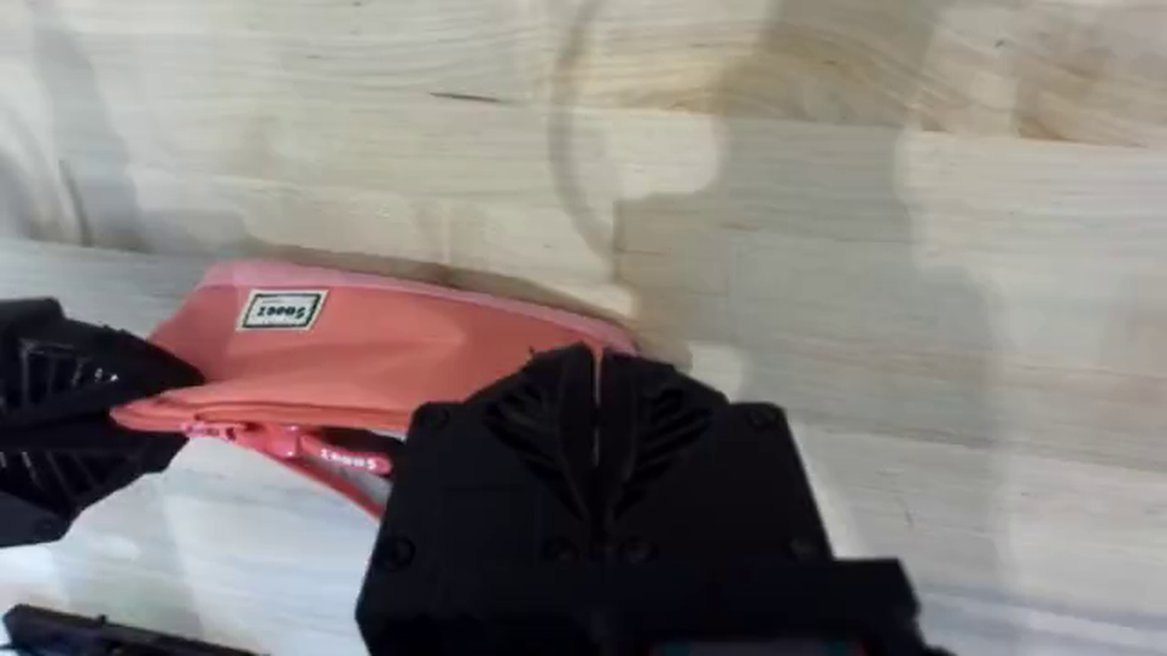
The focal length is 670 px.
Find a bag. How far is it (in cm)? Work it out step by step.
Pixel: (367, 338)
Opposite edges: (352, 499), (392, 277)
Apparent span = √((392 − 352)² + (499 − 277)²) = 226 px
True span ≈ 9.6 cm
Depth = focal length × true span ÷ apparent span = 670 × 9.6 ÷ 226 = 28.5 cm
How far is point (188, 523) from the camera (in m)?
0.421
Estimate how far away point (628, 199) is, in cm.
29.0
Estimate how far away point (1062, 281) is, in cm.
27.1
